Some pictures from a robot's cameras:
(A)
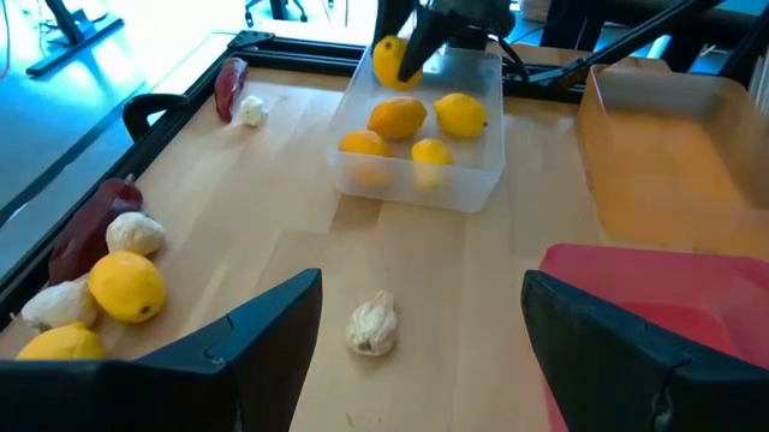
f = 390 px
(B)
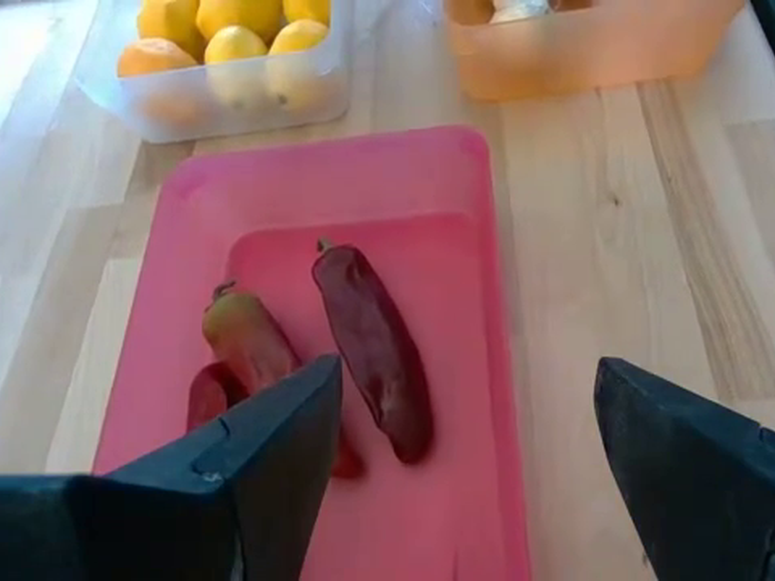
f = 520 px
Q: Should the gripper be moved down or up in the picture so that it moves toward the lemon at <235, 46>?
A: Up
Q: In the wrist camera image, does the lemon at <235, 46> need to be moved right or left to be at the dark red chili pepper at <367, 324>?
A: Right
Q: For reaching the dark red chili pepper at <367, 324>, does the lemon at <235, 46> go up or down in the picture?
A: Down
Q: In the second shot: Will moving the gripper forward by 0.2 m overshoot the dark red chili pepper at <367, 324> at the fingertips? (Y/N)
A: Y
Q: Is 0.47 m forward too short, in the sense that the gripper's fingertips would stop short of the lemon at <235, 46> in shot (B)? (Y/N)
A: N
